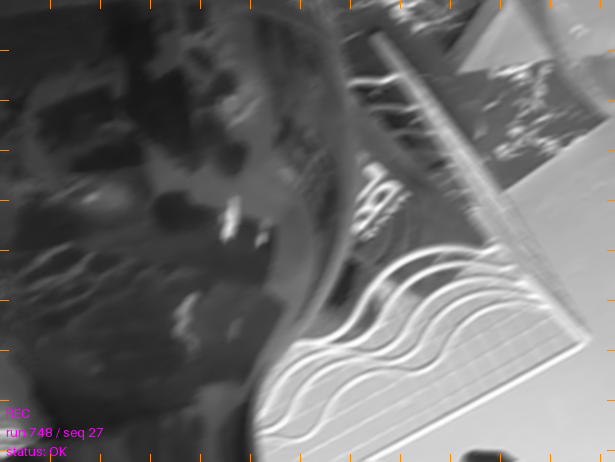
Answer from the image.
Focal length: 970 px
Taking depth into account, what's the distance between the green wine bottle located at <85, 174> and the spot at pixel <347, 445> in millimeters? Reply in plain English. About 547 mm apart.
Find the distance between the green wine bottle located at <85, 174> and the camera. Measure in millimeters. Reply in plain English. The depth is 101 mm.
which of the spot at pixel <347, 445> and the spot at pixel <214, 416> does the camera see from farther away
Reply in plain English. It would be the spot at pixel <347, 445>.
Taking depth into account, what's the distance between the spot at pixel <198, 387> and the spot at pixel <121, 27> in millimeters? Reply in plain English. Somewhere around 40 mm.
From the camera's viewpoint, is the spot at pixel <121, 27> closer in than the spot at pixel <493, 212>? yep
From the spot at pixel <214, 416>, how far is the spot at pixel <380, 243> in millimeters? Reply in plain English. About 406 mm apart.
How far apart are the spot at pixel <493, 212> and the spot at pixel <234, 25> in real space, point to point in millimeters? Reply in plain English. Approximately 437 mm.
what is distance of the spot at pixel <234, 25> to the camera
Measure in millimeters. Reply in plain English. Looks like 109 mm.
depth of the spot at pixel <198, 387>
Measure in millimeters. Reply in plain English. The spot at pixel <198, 387> sits about 105 mm away.
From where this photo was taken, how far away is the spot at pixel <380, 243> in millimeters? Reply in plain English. Roughly 509 mm from the viewpoint.
